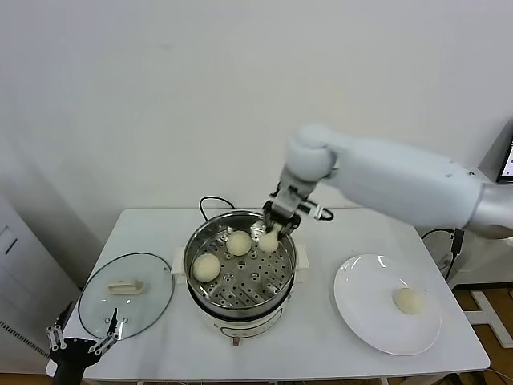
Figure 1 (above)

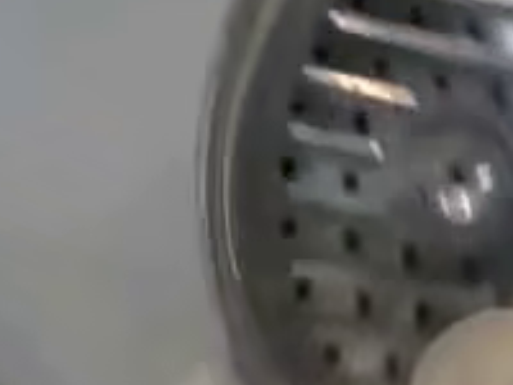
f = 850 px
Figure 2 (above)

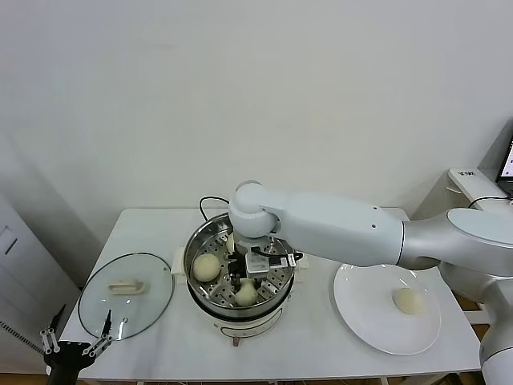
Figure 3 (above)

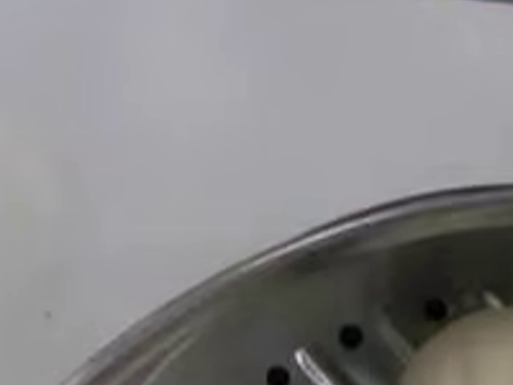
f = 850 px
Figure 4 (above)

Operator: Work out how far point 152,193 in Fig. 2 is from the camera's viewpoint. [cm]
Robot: 49.0 cm
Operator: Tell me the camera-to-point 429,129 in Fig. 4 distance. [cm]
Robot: 38.4 cm
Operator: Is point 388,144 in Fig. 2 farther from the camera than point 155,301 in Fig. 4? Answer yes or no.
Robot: No
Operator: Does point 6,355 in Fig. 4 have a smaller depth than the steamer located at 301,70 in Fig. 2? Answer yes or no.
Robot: No
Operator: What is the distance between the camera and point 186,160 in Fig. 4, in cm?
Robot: 39.8 cm
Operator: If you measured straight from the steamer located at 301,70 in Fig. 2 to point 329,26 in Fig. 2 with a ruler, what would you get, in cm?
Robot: 2.0 cm
